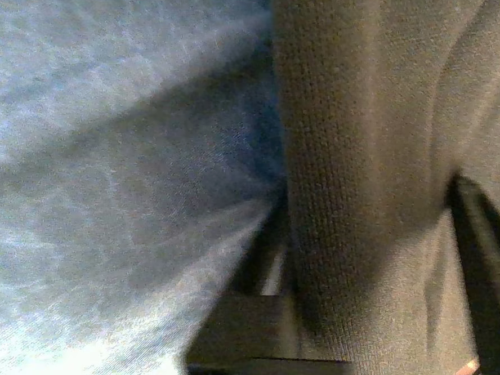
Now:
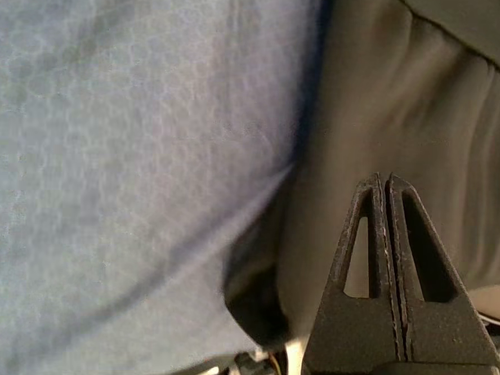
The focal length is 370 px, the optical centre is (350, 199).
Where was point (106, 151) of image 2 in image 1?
out of view
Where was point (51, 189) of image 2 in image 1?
out of view
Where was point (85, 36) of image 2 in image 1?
out of view
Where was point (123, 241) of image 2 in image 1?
out of view
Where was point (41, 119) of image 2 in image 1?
out of view
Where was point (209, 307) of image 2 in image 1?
out of view
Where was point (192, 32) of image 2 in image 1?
out of view
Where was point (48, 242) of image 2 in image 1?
out of view
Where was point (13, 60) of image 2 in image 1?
out of view
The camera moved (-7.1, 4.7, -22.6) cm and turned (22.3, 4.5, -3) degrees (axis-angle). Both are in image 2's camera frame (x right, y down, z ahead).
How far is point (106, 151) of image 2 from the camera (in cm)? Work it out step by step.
Match in image 1: out of view, so can't triangulate
Depth by eye ≈ 14.6 cm
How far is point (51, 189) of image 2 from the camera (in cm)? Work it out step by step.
Match in image 1: out of view, so can't triangulate
Depth by eye ≈ 13.4 cm
